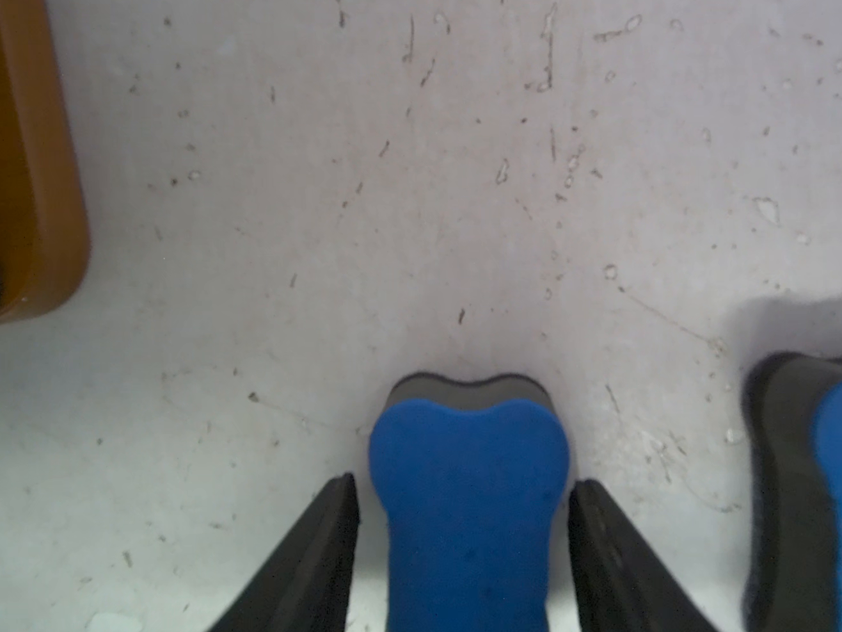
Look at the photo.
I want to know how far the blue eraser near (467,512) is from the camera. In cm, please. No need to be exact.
about 8 cm
